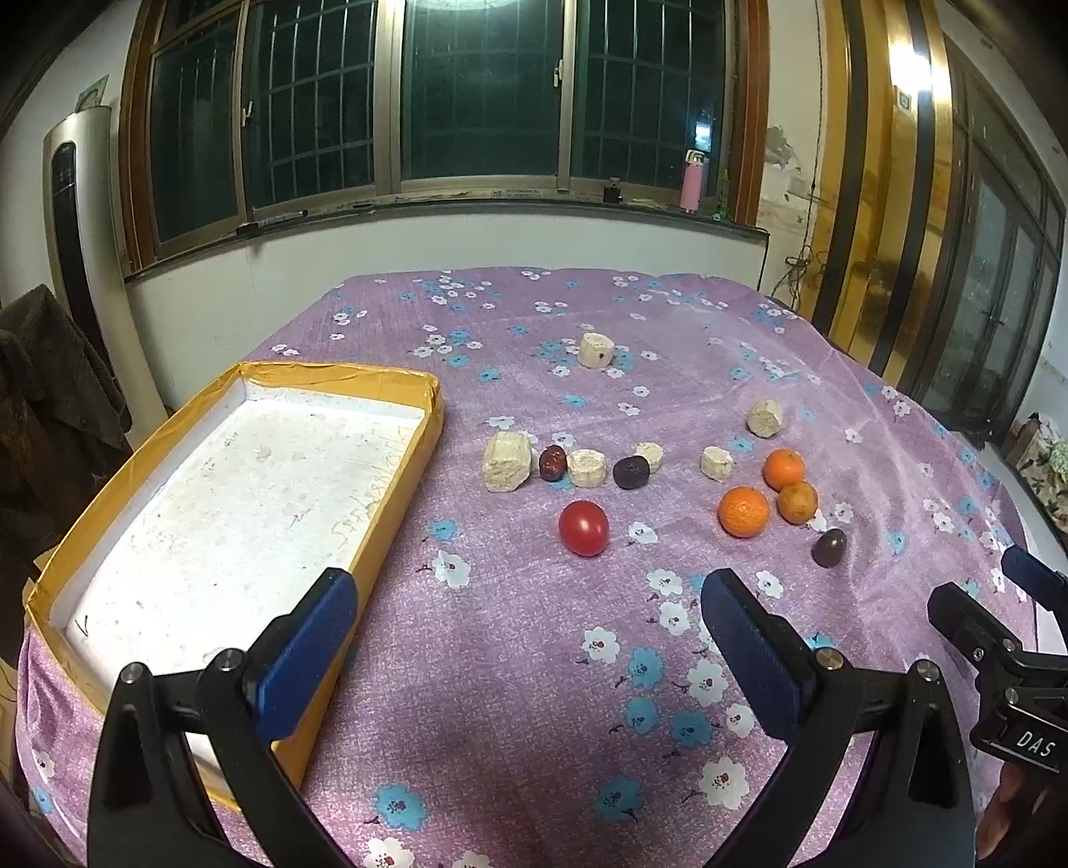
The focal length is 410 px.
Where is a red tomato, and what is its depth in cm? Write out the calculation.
Location: (583, 528)
Endpoints: (583, 500), (583, 557)
Apparent size = 557 - 500 = 57 px
Physical size ≈ 3.2 cm
Depth = focal length * physical size / apparent size = 410 * 3.2 / 57 = 23.0 cm
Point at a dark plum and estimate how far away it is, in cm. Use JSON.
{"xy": [830, 548], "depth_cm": 21.1}
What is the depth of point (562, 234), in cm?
121.1
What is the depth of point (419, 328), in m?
0.48
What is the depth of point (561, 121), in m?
1.02
